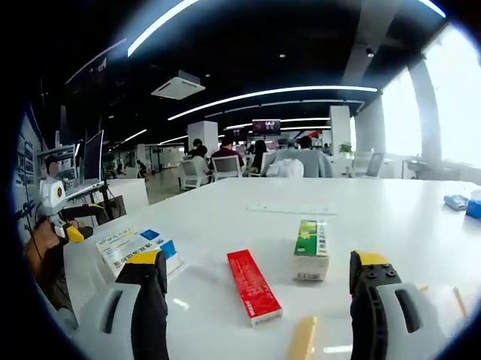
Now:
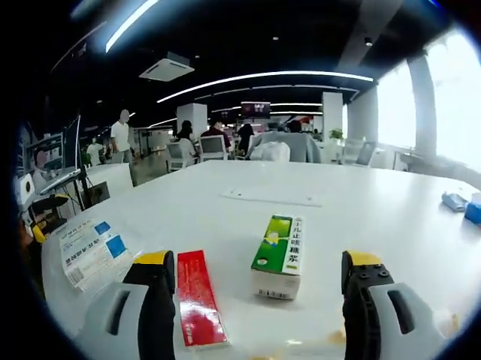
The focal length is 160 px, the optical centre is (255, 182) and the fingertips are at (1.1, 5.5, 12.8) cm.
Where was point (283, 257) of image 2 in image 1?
[315, 245]
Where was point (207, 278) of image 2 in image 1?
[257, 268]
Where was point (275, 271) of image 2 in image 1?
[311, 255]
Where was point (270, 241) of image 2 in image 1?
[303, 236]
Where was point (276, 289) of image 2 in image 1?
[311, 270]
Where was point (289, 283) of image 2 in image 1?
[321, 265]
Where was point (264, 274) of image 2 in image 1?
[303, 258]
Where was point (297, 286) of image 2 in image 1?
[326, 268]
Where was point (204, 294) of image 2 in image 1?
[257, 279]
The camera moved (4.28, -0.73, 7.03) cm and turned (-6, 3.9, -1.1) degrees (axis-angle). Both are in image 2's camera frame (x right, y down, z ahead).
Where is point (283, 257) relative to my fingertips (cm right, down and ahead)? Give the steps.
In image 1: (315, 245)
Lens distortion: too large to triangulate
Depth: about 15.6 cm
Right of the camera: about 3.0 cm
Down from the camera: about 8.0 cm
Offset = (right, down, depth) - fingertips = (3.0, 8.0, 15.6) - (1.1, 5.5, 12.8) = (1.9, 2.5, 2.8) cm
Is that point where the fingertips would close? no
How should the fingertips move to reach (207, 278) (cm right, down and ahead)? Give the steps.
In image 1: (257, 268)
Lens distortion: too large to triangulate
Depth: about 15.8 cm
Right of the camera: about -5.7 cm
Down from the camera: about 11.4 cm
Offset = (right, down, depth) - fingertips = (-5.7, 11.4, 15.8) - (1.1, 5.5, 12.8) = (-6.8, 5.9, 3.0) cm
Is that point where the fingertips would close? no
